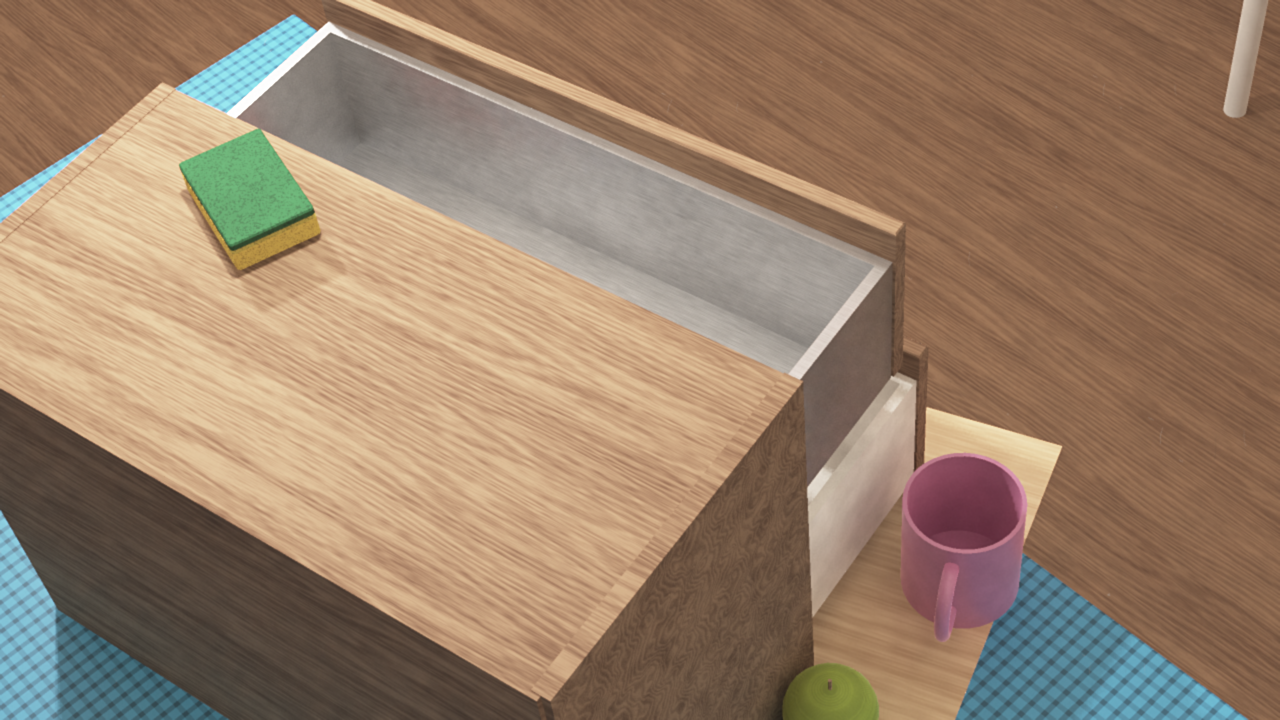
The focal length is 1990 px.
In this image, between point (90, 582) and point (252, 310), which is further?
point (90, 582)

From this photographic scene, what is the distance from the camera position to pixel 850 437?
1.44 metres

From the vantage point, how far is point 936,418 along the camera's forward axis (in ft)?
4.90

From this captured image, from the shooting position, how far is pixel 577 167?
1342mm

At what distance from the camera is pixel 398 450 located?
1111mm

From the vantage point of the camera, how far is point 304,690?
1225 mm

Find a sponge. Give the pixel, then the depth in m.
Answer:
(249,198), 1.216 m

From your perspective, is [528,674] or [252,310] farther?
[252,310]

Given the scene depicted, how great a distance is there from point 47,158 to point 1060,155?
52.54 inches

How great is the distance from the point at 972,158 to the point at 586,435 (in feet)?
4.95

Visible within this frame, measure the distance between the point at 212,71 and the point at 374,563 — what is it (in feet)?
2.88

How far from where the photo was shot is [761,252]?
4.212 feet

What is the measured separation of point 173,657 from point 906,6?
1.67 m

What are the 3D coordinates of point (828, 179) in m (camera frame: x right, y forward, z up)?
(0.238, 2.513, 0.228)

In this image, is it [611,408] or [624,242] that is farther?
[624,242]

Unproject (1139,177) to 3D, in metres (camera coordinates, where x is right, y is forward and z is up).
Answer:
(0.620, 2.468, 0.227)

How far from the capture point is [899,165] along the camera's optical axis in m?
2.52

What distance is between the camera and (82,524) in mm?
1262
